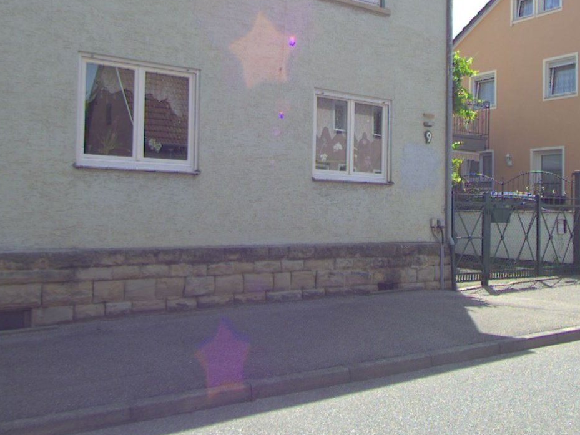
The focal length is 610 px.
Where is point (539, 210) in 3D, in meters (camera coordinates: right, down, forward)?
(5.51, -0.15, 13.83)

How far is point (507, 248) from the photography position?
14.4 metres

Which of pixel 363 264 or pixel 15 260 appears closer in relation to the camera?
pixel 15 260

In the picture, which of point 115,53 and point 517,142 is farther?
point 517,142

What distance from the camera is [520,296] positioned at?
10.0 meters

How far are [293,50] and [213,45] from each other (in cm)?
133

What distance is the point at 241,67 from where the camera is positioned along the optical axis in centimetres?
841

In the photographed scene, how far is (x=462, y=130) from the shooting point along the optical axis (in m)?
20.6

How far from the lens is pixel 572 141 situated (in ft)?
57.5

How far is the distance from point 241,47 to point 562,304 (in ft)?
19.3

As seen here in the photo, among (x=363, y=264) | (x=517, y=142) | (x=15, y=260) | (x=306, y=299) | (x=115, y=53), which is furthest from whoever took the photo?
(x=517, y=142)

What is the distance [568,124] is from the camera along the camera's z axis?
1758 centimetres

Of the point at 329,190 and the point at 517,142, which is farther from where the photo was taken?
the point at 517,142

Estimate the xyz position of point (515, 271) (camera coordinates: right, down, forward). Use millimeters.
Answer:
(4697, 1074, 13076)

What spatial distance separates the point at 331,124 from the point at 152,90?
3041 millimetres

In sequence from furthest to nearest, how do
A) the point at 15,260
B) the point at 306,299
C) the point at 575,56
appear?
the point at 575,56 > the point at 306,299 > the point at 15,260

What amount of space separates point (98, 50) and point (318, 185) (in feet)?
12.1

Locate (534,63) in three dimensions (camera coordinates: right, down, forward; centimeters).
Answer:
(725, -442, 1841)

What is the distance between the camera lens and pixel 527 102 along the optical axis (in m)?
18.6

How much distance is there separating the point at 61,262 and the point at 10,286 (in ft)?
1.95

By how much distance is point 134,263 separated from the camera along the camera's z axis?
7.51 meters

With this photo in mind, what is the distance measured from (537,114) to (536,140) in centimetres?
74

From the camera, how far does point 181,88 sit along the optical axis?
823 cm
